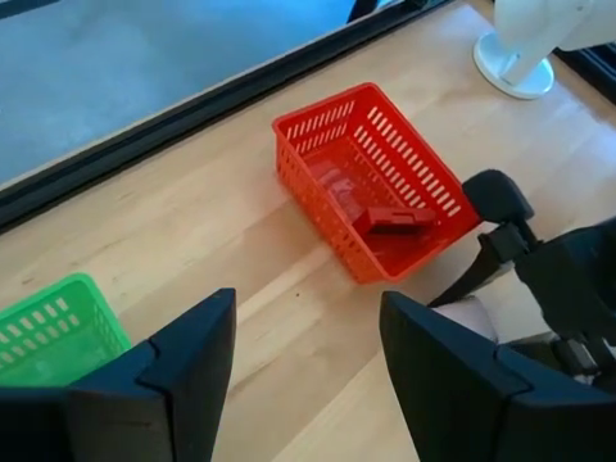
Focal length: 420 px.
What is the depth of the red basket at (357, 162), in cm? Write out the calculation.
True span ≈ 11.6 cm
Opposite edges: (312, 220), (422, 139)
Span in the image = √((422 − 312)² + (220 − 139)²) = 137 px
Distance = focal length × true span ÷ span in the image = 420 × 11.6 ÷ 137 = 35.6 cm
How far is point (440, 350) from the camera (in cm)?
7.4
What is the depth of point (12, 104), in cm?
128.6
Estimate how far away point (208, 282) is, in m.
0.32
